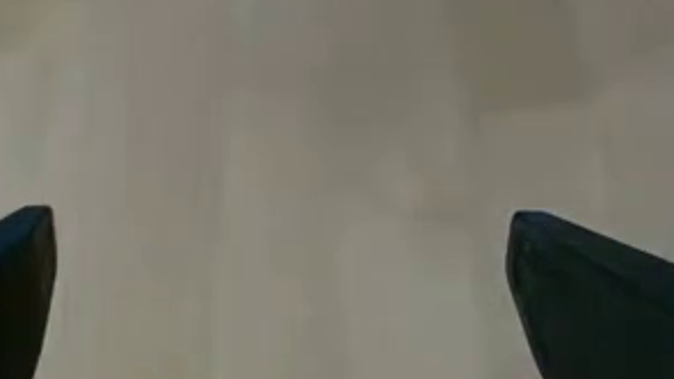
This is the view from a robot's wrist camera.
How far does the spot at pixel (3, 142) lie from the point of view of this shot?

Approximately 0.337 m.

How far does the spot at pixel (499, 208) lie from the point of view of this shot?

Approximately 0.270 m.

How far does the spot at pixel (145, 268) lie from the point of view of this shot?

Approximately 0.292 m.

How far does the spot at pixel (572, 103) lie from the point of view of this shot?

Approximately 0.279 m.

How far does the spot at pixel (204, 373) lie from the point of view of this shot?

Approximately 0.270 m.

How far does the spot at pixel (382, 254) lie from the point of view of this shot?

Approximately 0.273 m.

